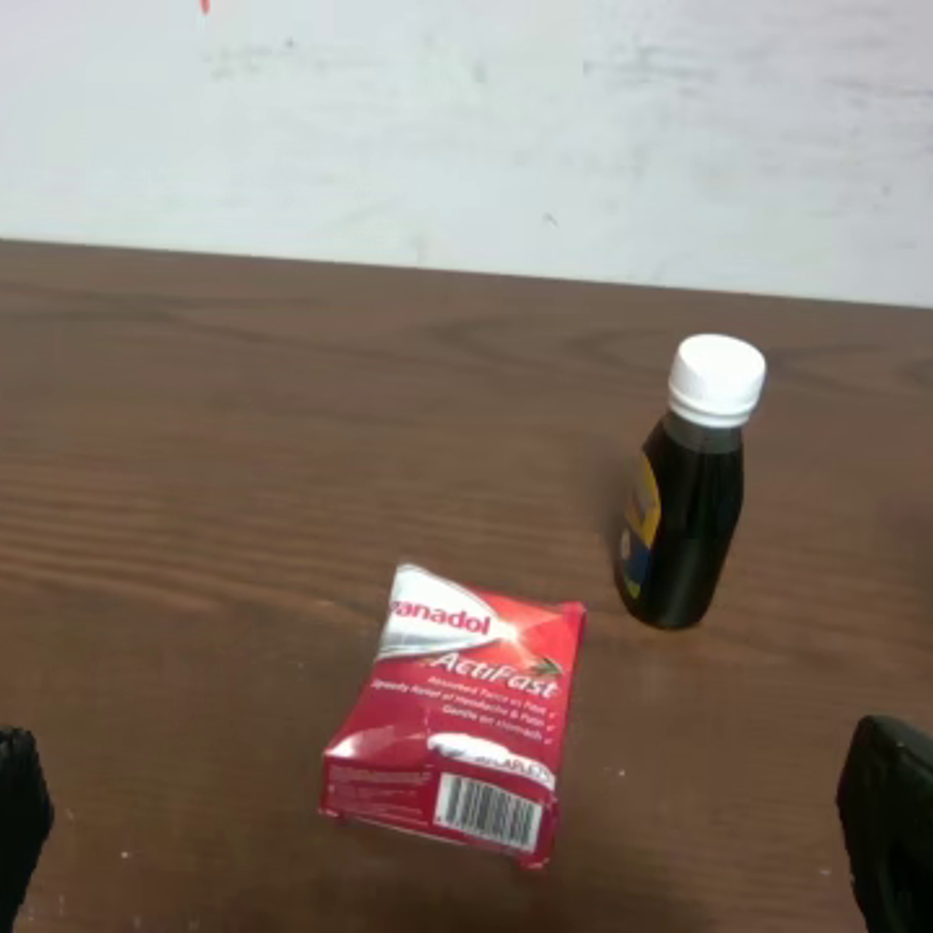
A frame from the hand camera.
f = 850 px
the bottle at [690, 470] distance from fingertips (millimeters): 214
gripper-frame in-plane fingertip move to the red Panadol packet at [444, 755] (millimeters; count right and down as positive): (7, 107)
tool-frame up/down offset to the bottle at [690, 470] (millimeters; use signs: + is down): 54
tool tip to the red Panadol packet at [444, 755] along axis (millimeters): 109
